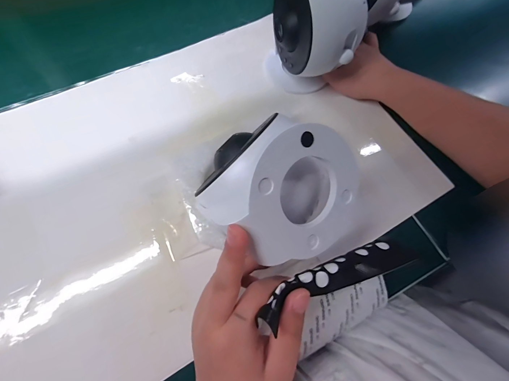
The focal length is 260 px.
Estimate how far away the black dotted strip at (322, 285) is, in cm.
19.4
